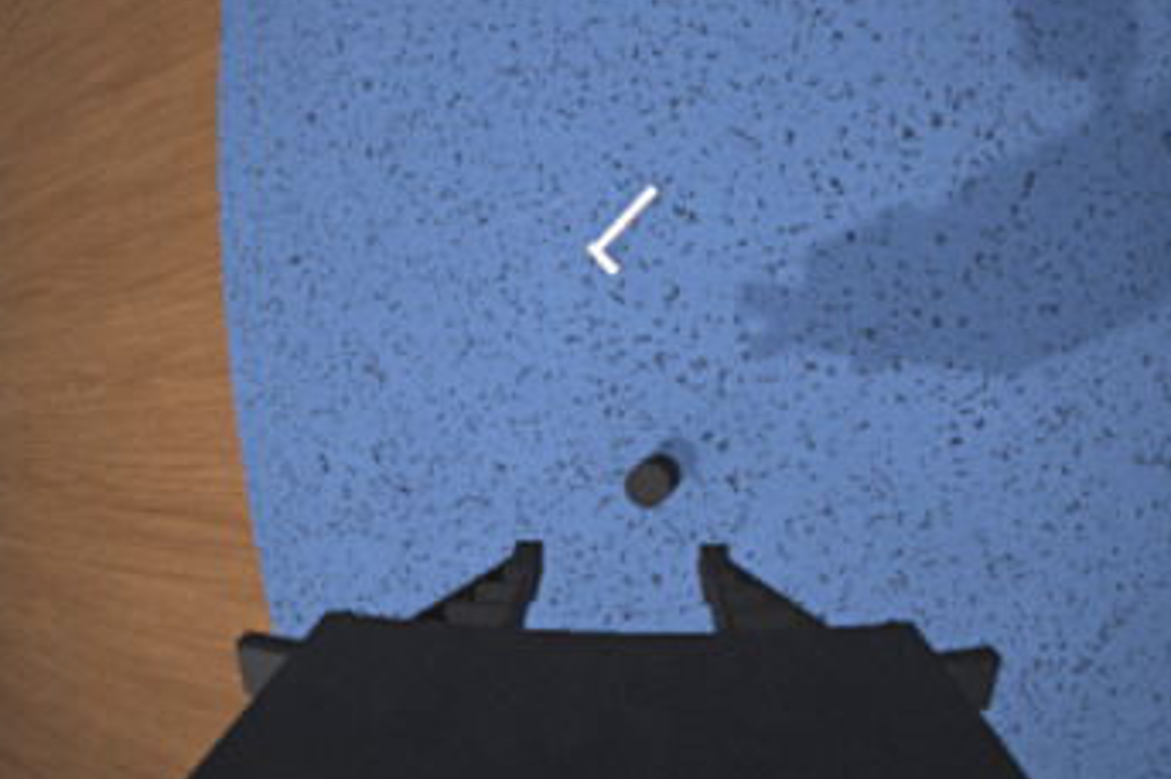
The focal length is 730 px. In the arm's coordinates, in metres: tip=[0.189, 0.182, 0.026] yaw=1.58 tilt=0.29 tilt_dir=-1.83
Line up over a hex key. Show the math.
Hex key: at (619, 227)
Spot straight below the gripper: (708, 457)
Error right in the picture ~ -0.037 m
Error up in the picture ~ 0.090 m
Picture right, in the arm's axes = (cos(yaw), sin(yaw)) = (cos(1.58), sin(1.58)) = (-0.009, 1.000)
Picture up, in the arm's axes = (-sin(yaw), cos(yaw)) = (-1.000, -0.009)
Move = error right * picture right + error up * picture up = -0.037 * (-0.009, 1.000) + 0.090 * (-1.000, -0.009) = (-0.090, -0.038) m
Target = tip + move = (0.189, 0.182) + (-0.090, -0.038) = (0.099, 0.144) m
Distance to move = sqrt((-0.090)**2 + (-0.038)**2) = 0.098 m
Lined up before the move (within 0.02 m)? 0.098 >= 0.02, so no
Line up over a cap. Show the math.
Cap: at (653, 480)
Spot straight below the gripper: (708, 457)
Error right in the picture ~ -0.017 m
Error up in the picture ~ -0.005 m
Picture right, in the arm's axes = (cos(yaw), sin(yaw)) = (cos(1.58), sin(1.58)) = (-0.009, 1.000)
Picture up, in the arm's axes = (-sin(yaw), cos(yaw)) = (-1.000, -0.009)
Move = error right * picture right + error up * picture up = -0.017 * (-0.009, 1.000) + (-0.005) * (-1.000, -0.009) = (0.005, -0.017) m
Target = tip + move = (0.189, 0.182) + (0.005, -0.017) = (0.194, 0.165) m
Distance to move = sqrt(0.005**2 + (-0.017)**2) = 0.018 m
Lined up before the move (within 0.02 m)? 0.018 < 0.02, so yes
